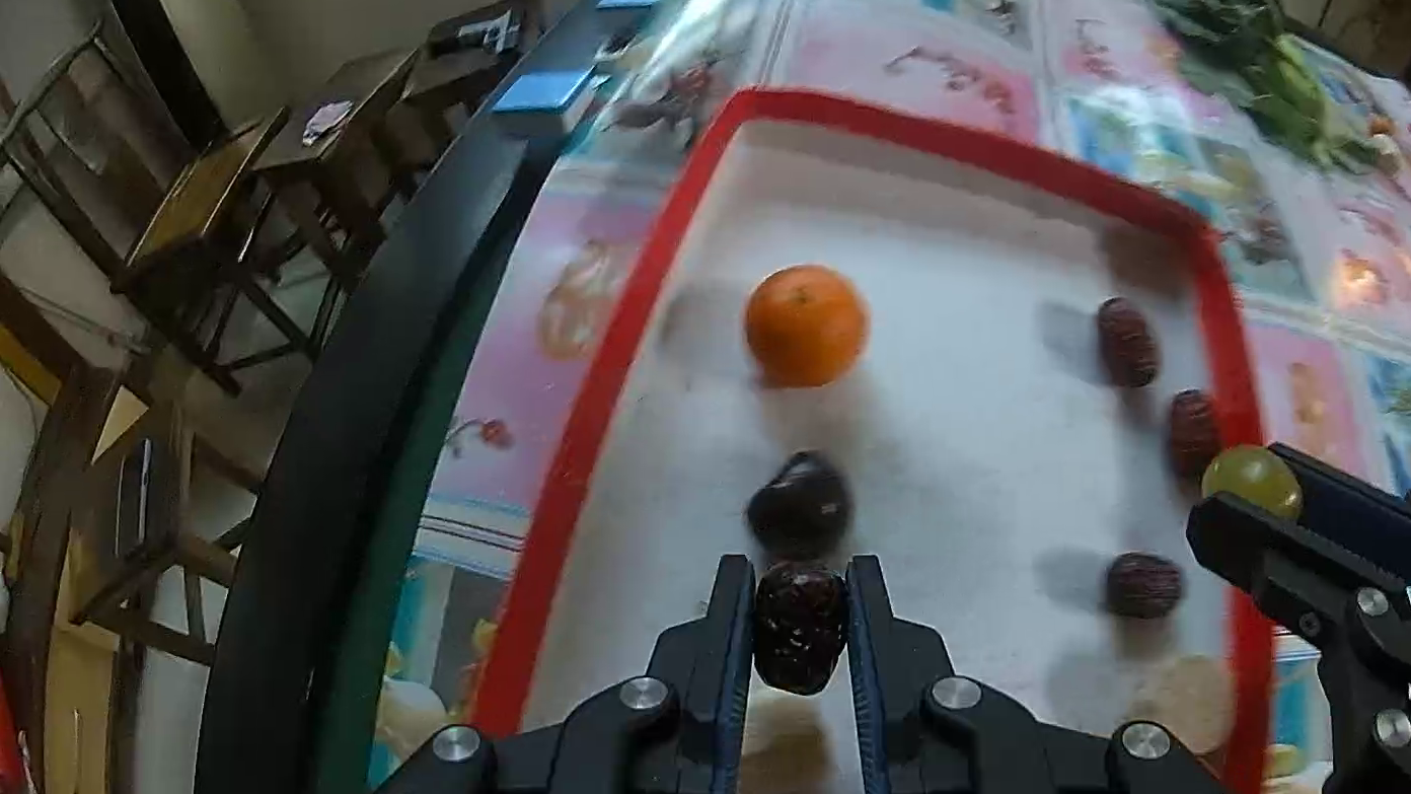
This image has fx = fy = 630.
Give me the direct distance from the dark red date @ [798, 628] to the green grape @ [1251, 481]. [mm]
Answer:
102 mm
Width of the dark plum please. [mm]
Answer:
30 mm
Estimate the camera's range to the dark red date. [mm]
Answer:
112 mm
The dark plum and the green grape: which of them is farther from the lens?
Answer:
The dark plum
